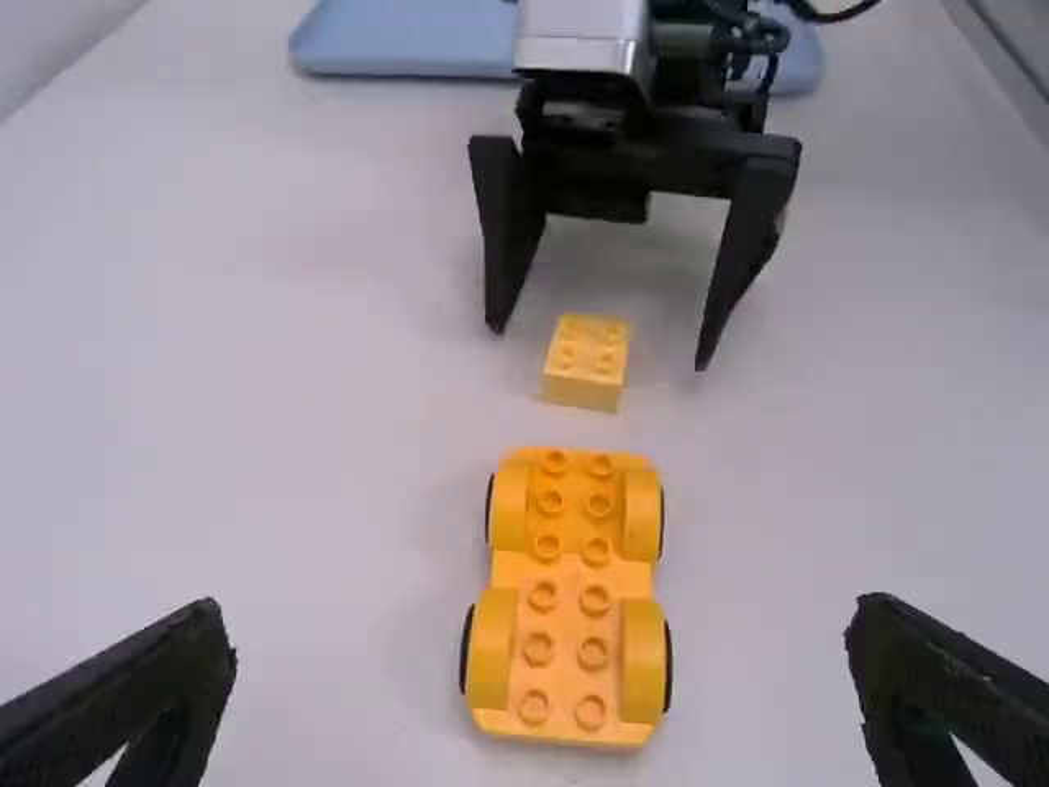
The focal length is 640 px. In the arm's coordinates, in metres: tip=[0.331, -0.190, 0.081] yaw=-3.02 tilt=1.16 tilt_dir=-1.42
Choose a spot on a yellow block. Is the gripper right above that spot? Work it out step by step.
Yellow block: pixel (585, 363)
Going straight down, the gripper lands at: (571, 780)
Error right in the picture ≈ 0.012 m
Error up in the picture ≈ 0.146 m
Picture right, in the arm's axes = (cos(yaw), sin(yaw)) = (cos(-3.02), sin(-3.02)) = (-0.993, -0.121)
Picture up, in the arm's axes = (-sin(yaw), cos(yaw)) = (0.121, -0.993)
Move = error right · picture right + error up · picture up = 0.012 · (-0.993, -0.121) + 0.146 · (0.121, -0.993) = (0.006, -0.146) m
Goal = tip + move = (0.331, -0.190) + (0.006, -0.146) = (0.337, -0.336) m
Length of the move = √(0.006² + (-0.146)²) = 0.146 m
Lined up (within 0.02 m)? 0.146 ≥ 0.02, so no
